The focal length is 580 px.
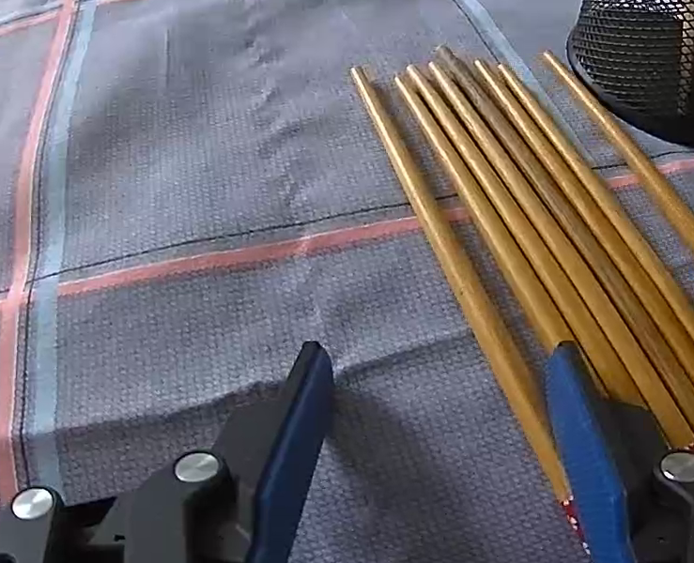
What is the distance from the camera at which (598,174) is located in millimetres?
163

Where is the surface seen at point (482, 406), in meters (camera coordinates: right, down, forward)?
(0.030, 0.029, 0.127)

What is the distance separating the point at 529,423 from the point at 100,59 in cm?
19.1

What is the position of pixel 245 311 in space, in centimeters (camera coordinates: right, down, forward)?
(-2.5, 0.7, 14.1)

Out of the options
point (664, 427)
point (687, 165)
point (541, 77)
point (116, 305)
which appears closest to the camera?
point (664, 427)

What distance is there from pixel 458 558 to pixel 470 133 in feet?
0.398

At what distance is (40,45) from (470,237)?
0.190 metres

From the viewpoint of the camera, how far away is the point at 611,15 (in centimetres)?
16.4

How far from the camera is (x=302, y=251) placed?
0.150m

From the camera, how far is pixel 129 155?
0.551 ft

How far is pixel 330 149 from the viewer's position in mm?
169

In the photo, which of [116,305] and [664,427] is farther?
[116,305]

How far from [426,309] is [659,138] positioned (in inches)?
4.22

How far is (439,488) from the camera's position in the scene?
117mm

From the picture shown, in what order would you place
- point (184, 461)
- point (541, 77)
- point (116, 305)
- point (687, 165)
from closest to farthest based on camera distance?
point (184, 461)
point (116, 305)
point (687, 165)
point (541, 77)

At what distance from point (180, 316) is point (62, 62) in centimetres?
12.8

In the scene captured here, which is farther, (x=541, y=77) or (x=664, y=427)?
(x=541, y=77)

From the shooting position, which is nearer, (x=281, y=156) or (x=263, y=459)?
(x=263, y=459)

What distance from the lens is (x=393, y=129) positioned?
172 millimetres

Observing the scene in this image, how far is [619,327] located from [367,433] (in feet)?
0.215

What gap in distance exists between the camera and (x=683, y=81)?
0.155 m

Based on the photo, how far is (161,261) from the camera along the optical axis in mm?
148

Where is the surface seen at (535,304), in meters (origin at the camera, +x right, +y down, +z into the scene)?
(0.046, 0.006, 0.136)
